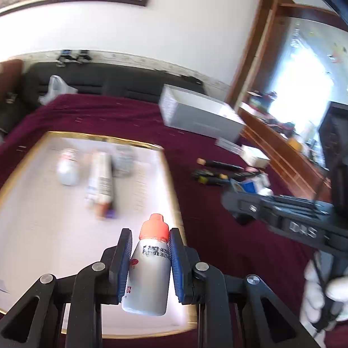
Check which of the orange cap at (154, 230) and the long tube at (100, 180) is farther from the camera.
long tube

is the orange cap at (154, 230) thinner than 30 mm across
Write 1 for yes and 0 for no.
1

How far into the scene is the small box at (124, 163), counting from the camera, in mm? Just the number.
279

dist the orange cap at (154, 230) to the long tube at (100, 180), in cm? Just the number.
14.7

